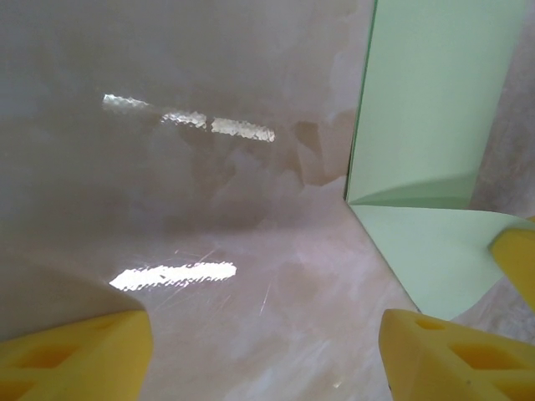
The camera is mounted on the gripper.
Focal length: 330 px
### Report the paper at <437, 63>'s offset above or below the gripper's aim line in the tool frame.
6.5 centimeters up

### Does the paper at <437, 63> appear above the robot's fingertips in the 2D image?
Yes

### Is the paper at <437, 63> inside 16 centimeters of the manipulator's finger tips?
Yes

